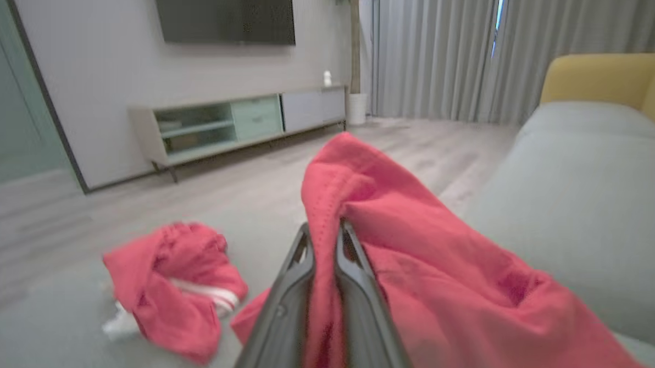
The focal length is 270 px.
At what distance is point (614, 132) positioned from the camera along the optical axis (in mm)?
1058

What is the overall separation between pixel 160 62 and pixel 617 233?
7.773 feet

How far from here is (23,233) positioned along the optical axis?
1.28 metres

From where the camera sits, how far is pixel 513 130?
2675 mm

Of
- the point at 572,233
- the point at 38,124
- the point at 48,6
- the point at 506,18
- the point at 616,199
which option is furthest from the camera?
the point at 506,18

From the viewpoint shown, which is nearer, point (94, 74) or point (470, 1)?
point (94, 74)

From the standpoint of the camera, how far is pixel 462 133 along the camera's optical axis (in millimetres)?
2702

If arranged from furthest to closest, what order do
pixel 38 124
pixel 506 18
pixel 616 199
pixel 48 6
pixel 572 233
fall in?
1. pixel 506 18
2. pixel 38 124
3. pixel 48 6
4. pixel 616 199
5. pixel 572 233

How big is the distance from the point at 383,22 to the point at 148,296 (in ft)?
13.00

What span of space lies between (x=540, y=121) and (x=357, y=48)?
2245 millimetres

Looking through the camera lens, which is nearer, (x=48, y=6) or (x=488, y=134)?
(x=48, y=6)

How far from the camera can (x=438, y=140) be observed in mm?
2477

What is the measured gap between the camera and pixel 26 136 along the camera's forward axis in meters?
2.00

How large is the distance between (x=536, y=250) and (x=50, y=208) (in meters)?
2.32

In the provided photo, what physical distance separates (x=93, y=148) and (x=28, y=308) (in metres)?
1.81

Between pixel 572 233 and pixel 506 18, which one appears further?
pixel 506 18

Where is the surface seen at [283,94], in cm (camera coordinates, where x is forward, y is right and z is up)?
(229.4, -36.6, 73.1)

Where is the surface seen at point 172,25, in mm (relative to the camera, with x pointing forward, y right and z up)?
(1840, -1032, 1053)

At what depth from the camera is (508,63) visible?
2862 mm

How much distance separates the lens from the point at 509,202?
21.72 inches

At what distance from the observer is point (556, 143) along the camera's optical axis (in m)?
0.90

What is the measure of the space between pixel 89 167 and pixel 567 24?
157.97 inches

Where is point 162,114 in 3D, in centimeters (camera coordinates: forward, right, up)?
(180.1, -108.8, 45.9)
